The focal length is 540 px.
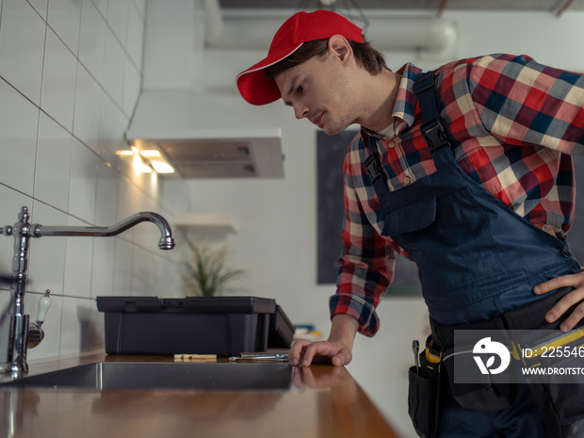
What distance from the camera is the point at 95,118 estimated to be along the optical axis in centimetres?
172

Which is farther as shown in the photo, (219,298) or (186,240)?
(186,240)

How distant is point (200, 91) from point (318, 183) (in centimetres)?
149

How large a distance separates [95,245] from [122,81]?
64cm

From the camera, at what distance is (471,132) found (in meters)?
1.02

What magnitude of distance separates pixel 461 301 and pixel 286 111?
9.37ft

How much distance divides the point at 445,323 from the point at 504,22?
10.8ft

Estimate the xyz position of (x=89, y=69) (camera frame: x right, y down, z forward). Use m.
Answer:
(-0.62, -0.46, 1.68)

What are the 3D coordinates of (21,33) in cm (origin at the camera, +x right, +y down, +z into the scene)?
(-61, -42, 124)

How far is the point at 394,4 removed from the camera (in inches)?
144

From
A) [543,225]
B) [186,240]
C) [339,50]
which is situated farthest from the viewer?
[186,240]

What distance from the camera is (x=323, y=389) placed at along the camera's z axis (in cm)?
78

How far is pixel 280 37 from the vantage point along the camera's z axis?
119 cm

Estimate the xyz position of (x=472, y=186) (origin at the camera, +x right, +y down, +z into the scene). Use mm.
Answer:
(343, -63, 1022)

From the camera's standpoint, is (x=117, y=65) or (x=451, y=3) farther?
(x=451, y=3)

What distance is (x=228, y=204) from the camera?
3560 mm

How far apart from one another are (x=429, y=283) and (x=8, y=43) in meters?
1.03

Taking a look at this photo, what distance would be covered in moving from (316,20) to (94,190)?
931mm

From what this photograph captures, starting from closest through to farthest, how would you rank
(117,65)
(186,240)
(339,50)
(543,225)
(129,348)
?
(543,225), (339,50), (129,348), (117,65), (186,240)

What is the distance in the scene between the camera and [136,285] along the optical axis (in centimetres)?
221

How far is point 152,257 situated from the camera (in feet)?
8.14

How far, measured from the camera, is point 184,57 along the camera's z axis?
2246mm
